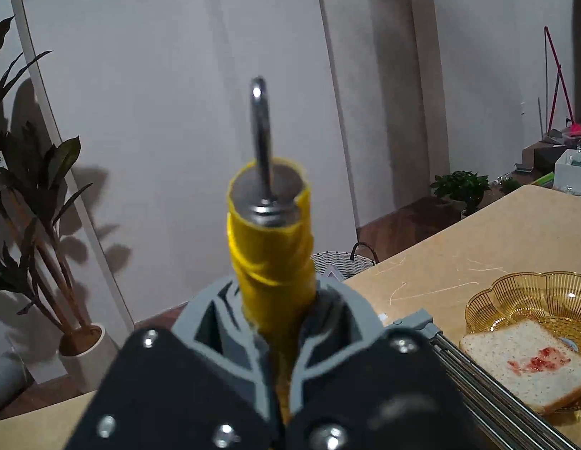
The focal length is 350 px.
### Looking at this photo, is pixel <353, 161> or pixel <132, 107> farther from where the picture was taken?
My answer is pixel <353, 161>.

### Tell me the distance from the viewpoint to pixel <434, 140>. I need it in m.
Pixel <434, 140> sits about 2.3 m away.

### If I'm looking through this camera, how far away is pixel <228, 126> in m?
Its depth is about 1.7 m.

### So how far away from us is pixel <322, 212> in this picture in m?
The depth is 1.9 m.

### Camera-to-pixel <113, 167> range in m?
1.5 m.

